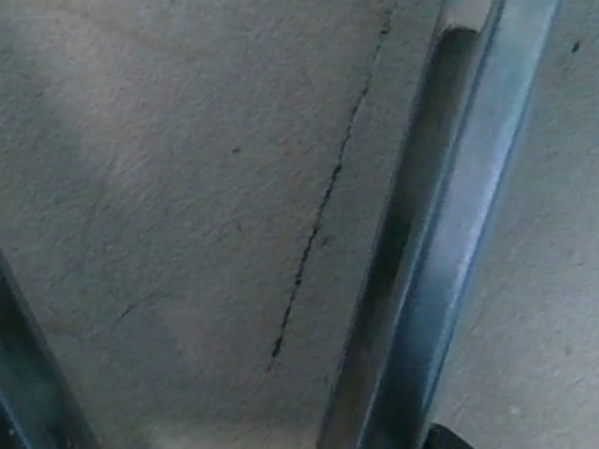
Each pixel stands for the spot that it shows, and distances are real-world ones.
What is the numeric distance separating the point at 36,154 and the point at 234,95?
28 mm

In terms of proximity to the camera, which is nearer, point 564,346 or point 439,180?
point 439,180

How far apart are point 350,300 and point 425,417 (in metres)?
0.022

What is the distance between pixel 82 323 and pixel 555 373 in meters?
0.071

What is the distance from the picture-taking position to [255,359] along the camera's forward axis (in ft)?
0.338

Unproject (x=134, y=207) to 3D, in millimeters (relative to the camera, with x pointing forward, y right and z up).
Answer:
(94, -23, 2)

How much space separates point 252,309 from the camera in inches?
3.97

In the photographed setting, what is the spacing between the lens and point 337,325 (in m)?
0.104

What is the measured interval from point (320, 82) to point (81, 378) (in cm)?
5.4

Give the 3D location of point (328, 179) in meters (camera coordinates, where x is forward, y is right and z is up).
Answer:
(0.097, 0.004, 0.006)

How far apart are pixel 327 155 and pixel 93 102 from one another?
3.2 centimetres

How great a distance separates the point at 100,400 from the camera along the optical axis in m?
0.101

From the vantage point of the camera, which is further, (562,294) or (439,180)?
(562,294)

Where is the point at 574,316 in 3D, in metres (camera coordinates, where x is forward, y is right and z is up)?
(0.110, 0.040, -0.014)

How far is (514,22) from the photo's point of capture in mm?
78

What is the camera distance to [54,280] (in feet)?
0.310

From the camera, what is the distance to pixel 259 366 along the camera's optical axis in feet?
0.340

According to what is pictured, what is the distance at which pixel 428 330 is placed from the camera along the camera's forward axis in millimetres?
83

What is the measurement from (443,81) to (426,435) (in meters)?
0.045

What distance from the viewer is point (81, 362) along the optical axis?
0.099m
